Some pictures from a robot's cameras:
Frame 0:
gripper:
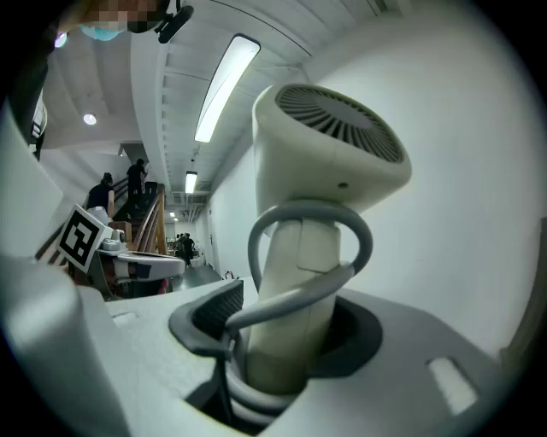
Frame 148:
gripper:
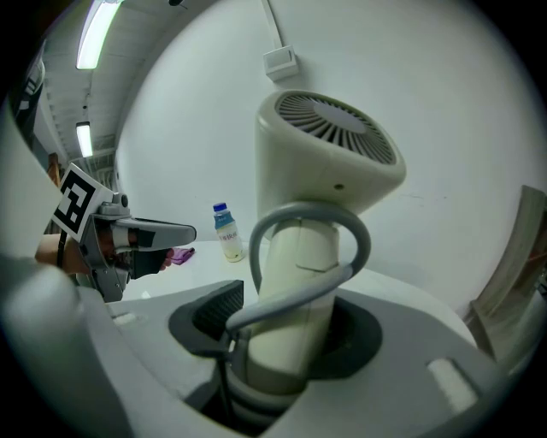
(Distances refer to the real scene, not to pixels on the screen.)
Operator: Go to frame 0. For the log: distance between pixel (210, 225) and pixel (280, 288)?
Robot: about 4.26 m
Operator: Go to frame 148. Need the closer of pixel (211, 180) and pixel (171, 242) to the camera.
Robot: pixel (171, 242)
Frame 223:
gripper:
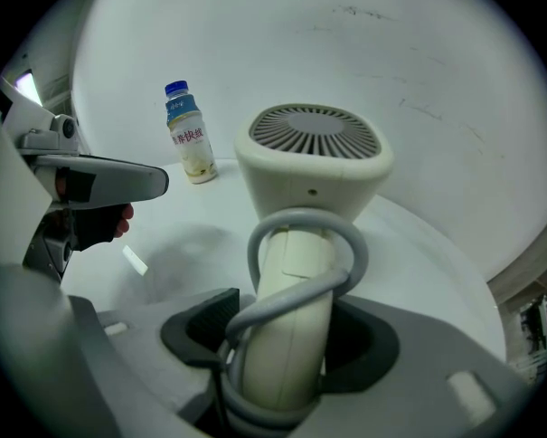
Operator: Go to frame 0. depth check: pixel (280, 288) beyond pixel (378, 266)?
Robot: no
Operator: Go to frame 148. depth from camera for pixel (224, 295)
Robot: about 0.08 m
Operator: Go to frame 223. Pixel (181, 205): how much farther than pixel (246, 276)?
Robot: about 0.09 m
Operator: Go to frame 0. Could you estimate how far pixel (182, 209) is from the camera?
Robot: about 4.03 m
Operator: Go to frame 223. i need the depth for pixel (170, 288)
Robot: about 0.12 m
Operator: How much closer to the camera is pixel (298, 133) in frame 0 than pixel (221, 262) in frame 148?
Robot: 0.38 m
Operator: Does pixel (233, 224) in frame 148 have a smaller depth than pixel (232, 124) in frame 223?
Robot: no
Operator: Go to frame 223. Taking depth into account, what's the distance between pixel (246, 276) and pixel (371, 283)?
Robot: about 0.13 m
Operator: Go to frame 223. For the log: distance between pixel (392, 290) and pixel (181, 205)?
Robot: about 0.33 m
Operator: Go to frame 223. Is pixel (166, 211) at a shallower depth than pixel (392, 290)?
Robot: no
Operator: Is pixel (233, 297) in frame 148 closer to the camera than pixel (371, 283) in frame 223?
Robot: yes
